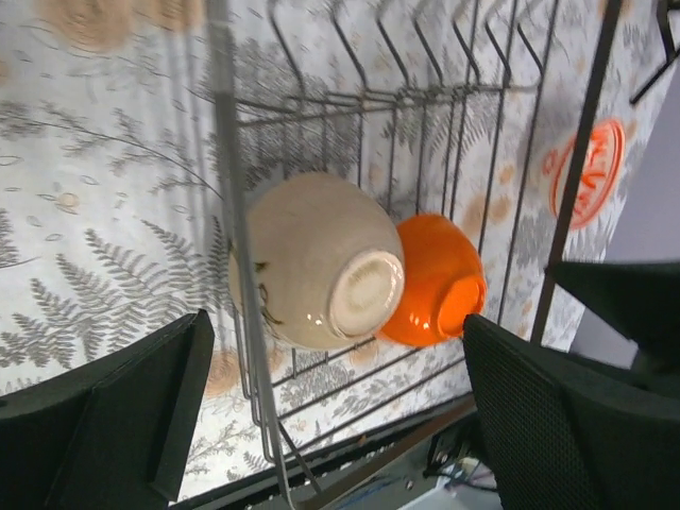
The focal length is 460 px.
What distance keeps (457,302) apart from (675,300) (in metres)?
0.136

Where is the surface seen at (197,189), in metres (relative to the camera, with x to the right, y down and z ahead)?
(-0.087, -0.039, 0.277)

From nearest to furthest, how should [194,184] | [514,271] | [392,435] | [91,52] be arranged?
[91,52]
[194,184]
[392,435]
[514,271]

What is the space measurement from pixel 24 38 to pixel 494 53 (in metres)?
0.345

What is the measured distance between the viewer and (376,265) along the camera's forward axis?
0.875ft

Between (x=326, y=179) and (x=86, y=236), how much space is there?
14.1 centimetres

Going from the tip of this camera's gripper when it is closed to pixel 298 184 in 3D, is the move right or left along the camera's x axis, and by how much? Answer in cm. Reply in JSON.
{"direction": "left", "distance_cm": 2.4}

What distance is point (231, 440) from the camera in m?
0.366

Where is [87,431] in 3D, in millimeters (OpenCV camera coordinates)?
(-43, 30, 77)

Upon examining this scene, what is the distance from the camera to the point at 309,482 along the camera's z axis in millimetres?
449

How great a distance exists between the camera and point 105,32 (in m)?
0.222

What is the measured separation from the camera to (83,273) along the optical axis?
254mm

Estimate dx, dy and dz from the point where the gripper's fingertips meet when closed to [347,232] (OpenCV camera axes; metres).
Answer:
(0.006, -0.033, 0.109)

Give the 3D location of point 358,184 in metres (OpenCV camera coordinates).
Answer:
(0.014, -0.054, 0.353)

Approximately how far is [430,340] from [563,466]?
0.283m

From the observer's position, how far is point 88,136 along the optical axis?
233 millimetres

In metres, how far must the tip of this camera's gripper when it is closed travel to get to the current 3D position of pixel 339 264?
0.104

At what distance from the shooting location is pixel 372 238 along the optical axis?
26.5 centimetres

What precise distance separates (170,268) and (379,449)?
0.345 m

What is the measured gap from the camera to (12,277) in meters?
0.234

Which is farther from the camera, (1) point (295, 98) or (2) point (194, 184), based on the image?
(1) point (295, 98)

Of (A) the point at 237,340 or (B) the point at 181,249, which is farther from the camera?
(A) the point at 237,340

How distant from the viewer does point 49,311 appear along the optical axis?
25.0 centimetres

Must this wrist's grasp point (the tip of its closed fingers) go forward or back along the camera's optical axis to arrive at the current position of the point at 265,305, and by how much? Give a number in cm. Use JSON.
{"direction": "forward", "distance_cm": 11.2}

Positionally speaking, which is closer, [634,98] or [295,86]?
[295,86]

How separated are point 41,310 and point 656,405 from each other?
0.276 meters

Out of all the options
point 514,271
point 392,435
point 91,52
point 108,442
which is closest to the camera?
point 108,442
